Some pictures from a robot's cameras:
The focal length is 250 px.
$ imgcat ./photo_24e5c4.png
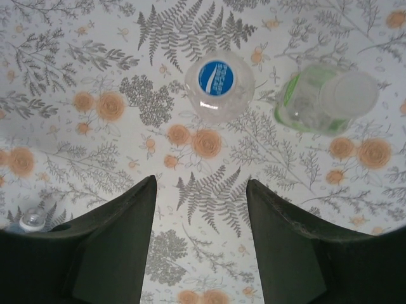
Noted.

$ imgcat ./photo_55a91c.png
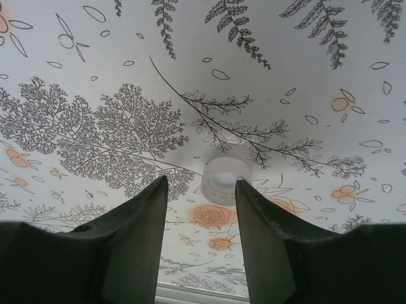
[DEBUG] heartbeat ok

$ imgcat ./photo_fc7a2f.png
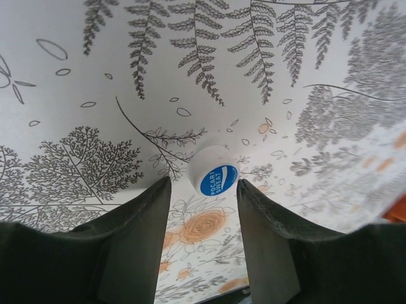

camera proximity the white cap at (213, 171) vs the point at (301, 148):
the white cap at (213, 171)
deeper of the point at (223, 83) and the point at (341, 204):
the point at (341, 204)
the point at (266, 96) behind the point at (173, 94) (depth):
2.6 centimetres
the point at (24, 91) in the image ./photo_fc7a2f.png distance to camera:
8.9 centimetres
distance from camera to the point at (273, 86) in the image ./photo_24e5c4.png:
32.2 centimetres
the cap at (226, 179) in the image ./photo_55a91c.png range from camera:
15.1 centimetres
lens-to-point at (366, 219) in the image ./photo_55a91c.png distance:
16.9 centimetres
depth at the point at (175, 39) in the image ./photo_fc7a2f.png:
10.2 centimetres
